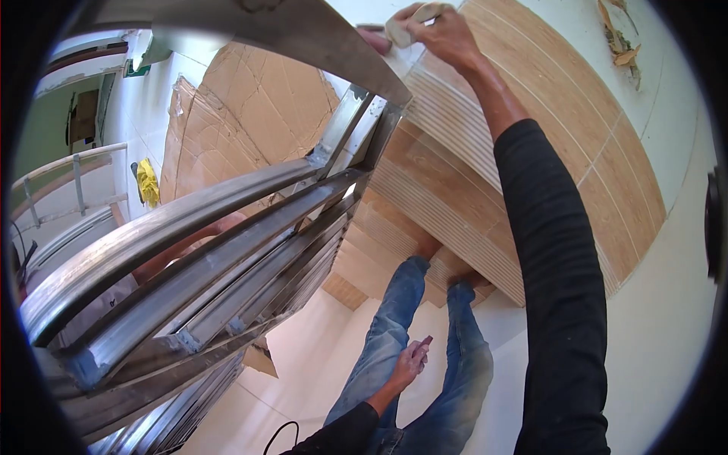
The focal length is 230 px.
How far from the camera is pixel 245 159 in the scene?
21.34 inches

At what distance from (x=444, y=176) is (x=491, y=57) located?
0.365 meters

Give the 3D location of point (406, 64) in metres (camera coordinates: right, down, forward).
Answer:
(0.072, -0.304, 0.362)

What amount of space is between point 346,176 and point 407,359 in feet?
1.457

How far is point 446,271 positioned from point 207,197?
0.972 meters

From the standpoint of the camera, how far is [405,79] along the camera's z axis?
1.227ft

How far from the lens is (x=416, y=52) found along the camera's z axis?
1.132 feet

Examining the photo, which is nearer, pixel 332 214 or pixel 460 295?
pixel 332 214

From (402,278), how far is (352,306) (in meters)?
3.684

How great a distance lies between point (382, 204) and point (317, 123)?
53.8 cm

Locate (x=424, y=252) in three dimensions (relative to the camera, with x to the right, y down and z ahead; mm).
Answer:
(234, 110, 948)

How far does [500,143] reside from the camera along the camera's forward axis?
0.209 m

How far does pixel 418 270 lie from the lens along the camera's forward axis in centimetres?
83.5

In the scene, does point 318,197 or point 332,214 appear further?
point 332,214

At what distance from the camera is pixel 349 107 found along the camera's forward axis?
1.015ft

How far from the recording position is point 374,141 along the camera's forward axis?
501 mm

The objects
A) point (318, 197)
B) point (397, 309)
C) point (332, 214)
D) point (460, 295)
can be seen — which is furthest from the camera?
point (460, 295)

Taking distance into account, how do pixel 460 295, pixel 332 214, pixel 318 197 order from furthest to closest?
1. pixel 460 295
2. pixel 332 214
3. pixel 318 197

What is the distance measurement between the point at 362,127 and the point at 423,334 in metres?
1.150

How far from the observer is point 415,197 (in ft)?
2.234

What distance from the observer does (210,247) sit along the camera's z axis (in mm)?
170

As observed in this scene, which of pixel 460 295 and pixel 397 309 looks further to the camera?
pixel 460 295

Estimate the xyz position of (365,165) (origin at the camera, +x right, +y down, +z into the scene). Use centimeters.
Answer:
(-0.6, -14.8, 56.5)
